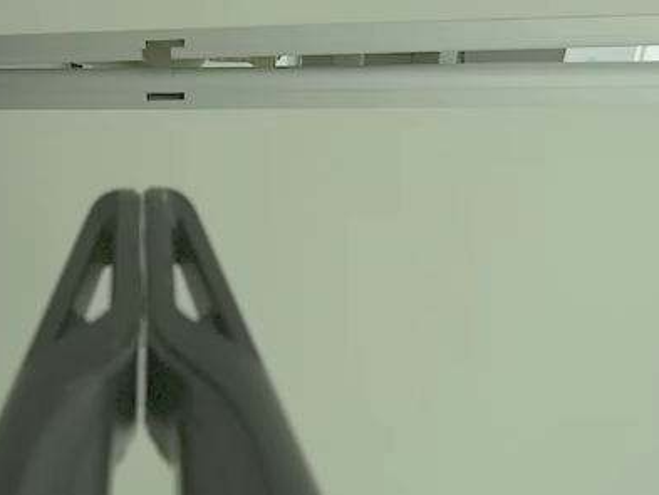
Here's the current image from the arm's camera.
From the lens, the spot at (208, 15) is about 697 mm away.
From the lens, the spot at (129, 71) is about 725 mm away.
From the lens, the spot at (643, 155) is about 871 mm away.
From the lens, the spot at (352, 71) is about 776 mm away.
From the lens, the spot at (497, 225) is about 896 mm away.
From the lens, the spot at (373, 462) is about 1095 mm away.
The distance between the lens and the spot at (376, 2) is 719 mm.
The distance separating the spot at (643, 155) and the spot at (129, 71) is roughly 500 mm.
